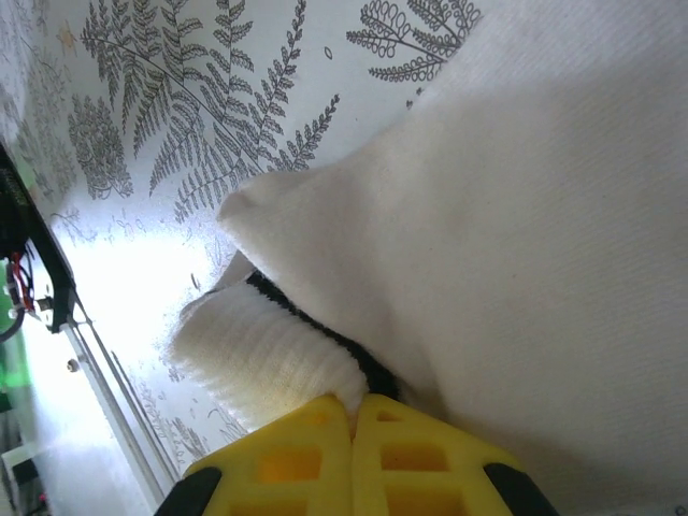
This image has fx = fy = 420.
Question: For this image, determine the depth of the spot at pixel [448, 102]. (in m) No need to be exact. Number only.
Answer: 0.08

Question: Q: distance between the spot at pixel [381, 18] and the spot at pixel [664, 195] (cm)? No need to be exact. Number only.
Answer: 6

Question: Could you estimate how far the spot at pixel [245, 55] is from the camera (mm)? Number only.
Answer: 116

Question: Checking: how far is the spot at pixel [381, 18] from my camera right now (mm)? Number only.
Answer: 86

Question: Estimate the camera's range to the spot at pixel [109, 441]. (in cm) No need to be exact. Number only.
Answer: 31

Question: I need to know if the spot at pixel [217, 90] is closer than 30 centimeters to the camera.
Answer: yes

